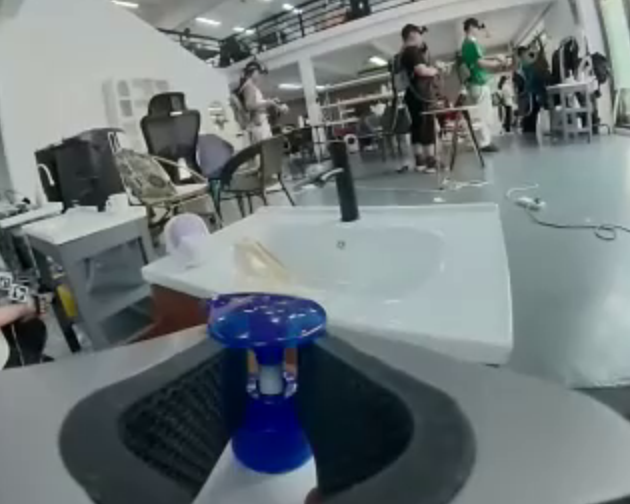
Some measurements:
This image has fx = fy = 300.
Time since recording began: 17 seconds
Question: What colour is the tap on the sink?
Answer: The tap is black.

Question: The point at (283,461) is how far from the camera (inches)? Round it.
Answer: Approx. 5 inches.

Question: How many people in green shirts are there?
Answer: Just one.

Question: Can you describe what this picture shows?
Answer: A shiny blue object is in the foreground in front of a white sink with a dark tap, in a large bright room where people wearing headgear stand among chairs and tables.

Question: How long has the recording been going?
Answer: It has been going for 17 seconds.

